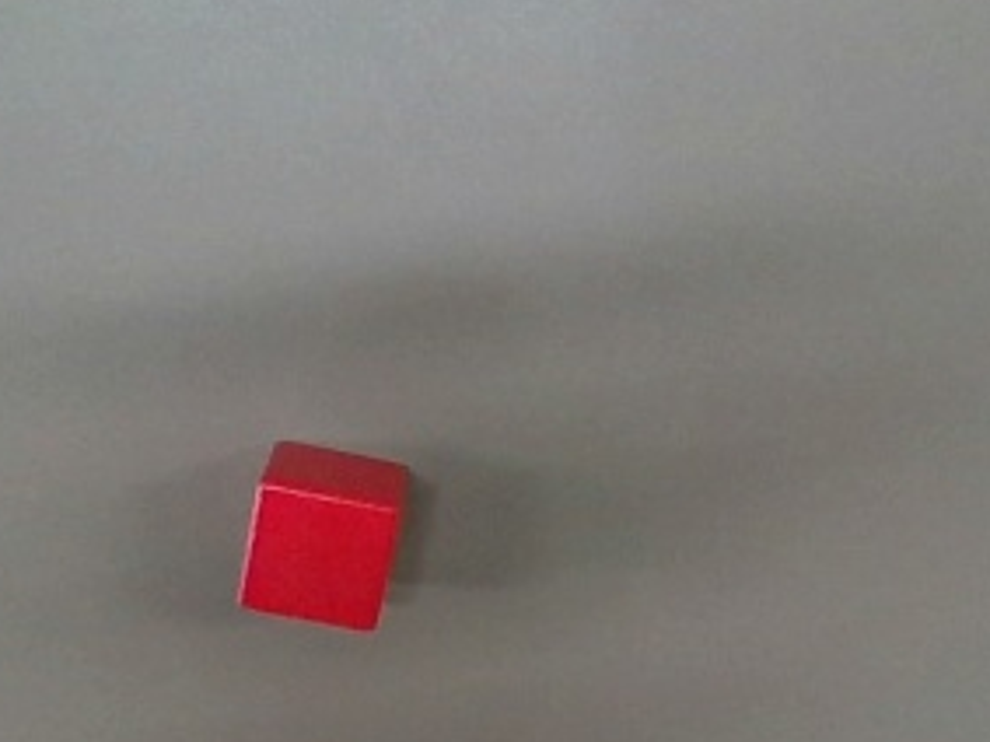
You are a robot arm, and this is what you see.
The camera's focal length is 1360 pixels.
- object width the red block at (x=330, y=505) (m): 0.049
